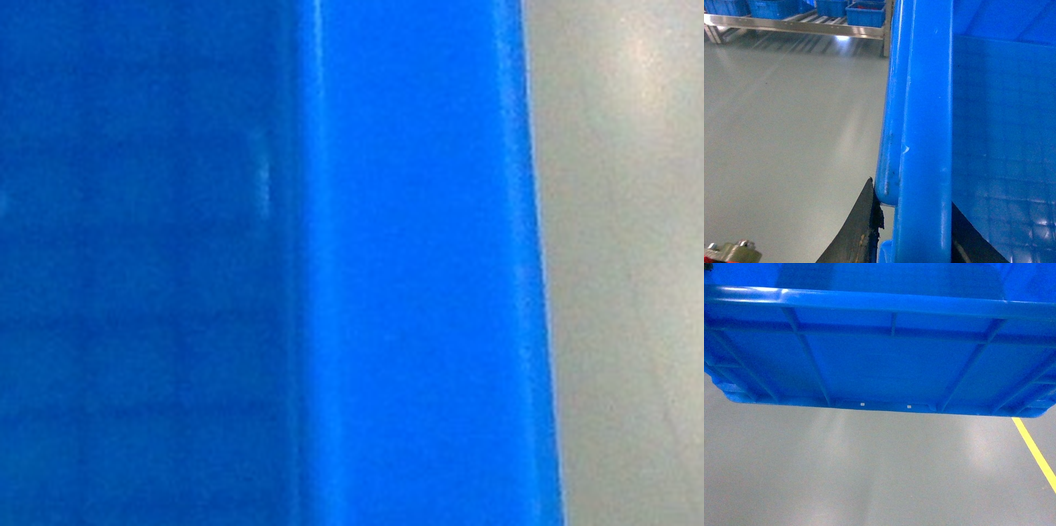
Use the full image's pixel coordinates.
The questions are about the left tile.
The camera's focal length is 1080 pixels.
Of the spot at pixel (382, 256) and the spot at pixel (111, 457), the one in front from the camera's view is the spot at pixel (382, 256).
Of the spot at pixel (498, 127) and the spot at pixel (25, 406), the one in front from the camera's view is the spot at pixel (498, 127).
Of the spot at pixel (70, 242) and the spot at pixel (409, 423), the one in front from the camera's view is the spot at pixel (409, 423).
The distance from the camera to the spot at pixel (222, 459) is 23.1cm.
